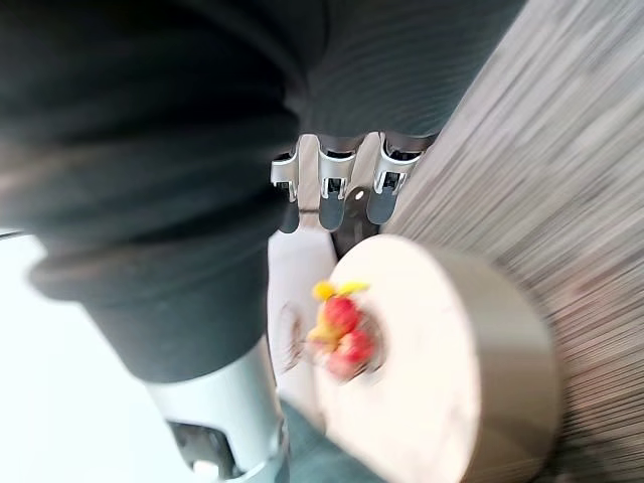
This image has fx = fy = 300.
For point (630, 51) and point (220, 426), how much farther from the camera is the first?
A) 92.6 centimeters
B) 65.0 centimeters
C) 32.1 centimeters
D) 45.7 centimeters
D) 45.7 centimeters
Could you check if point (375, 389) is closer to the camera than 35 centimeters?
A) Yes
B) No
B) No
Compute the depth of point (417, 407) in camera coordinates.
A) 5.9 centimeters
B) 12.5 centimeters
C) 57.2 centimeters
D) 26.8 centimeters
C) 57.2 centimeters
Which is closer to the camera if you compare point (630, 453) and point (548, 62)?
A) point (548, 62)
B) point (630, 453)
B) point (630, 453)
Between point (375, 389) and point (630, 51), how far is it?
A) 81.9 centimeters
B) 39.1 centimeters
A) 81.9 centimeters
